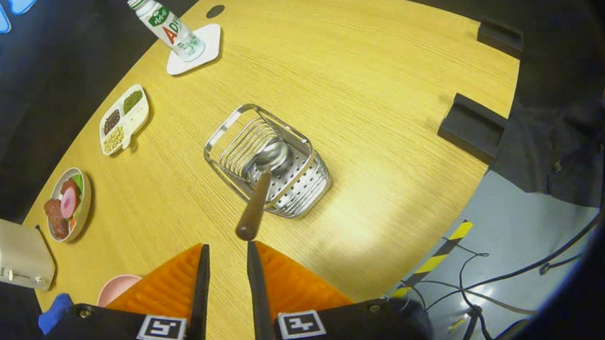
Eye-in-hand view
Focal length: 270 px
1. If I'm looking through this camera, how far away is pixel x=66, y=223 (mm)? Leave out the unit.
407
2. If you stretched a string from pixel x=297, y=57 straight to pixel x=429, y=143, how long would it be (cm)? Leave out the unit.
25.4
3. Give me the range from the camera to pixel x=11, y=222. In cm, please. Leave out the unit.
36.2
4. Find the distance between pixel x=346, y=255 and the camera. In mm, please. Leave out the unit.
256
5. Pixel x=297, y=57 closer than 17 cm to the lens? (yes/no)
No.
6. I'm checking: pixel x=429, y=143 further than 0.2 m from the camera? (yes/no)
Yes.
